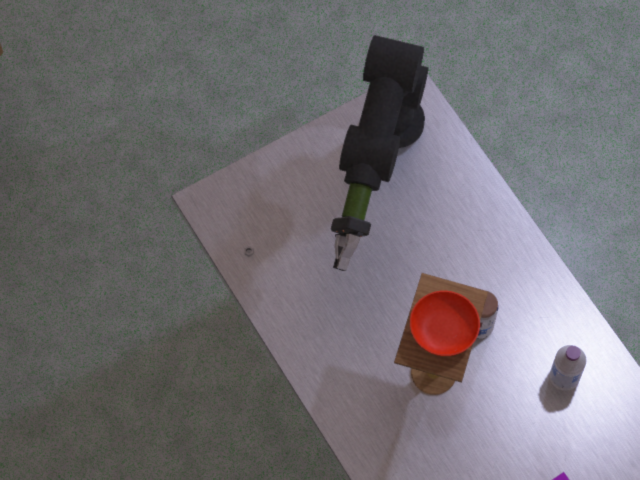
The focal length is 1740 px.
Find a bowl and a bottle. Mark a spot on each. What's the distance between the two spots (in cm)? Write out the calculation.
Bowl: pixel (444, 323), depth ≈ 349.9 cm
Bottle: pixel (567, 367), depth ≈ 363.5 cm
Difference across the image ≈ 28.5 cm
Depth difference = 363.5 - 349.9 = 13.6 cm
Distance = √(difference across the image² + depth difference²) = √(28.5² + 13.6²) = 31.6 cm
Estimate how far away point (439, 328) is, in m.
3.495
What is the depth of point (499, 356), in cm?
376.6
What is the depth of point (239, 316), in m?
4.534
